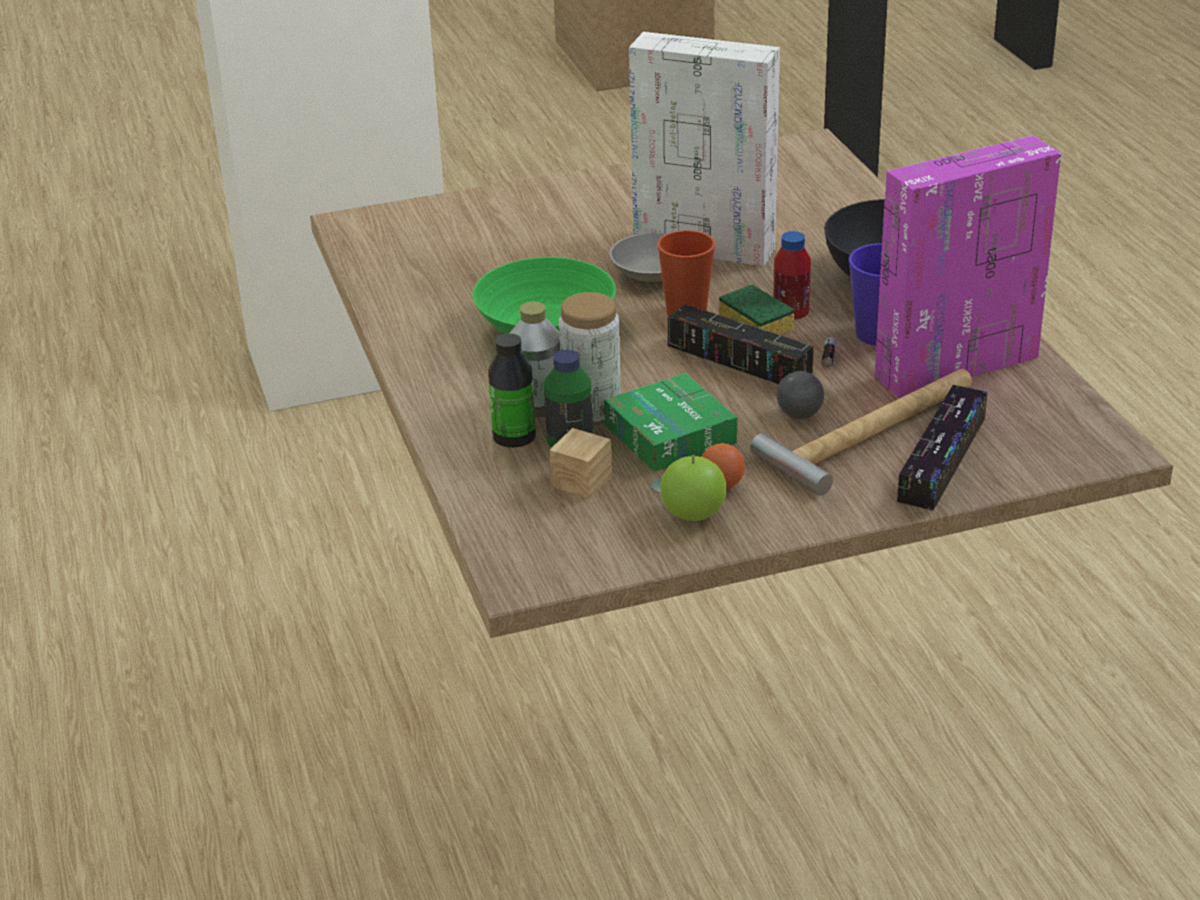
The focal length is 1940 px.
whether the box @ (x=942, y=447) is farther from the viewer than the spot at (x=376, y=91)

no

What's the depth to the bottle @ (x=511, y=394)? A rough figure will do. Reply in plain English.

Approximately 2.2 m.

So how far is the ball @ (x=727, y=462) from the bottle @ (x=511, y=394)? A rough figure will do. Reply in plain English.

It's about 0.3 m.

